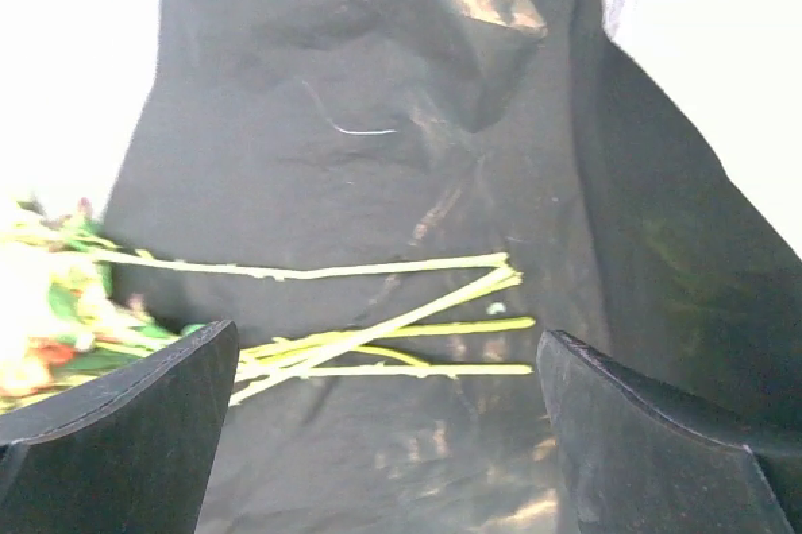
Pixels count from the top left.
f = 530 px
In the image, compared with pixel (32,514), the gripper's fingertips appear higher.
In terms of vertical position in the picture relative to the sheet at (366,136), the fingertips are further down.
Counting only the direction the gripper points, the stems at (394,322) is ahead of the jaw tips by 10 centimetres.
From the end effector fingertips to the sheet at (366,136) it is 20 centimetres.
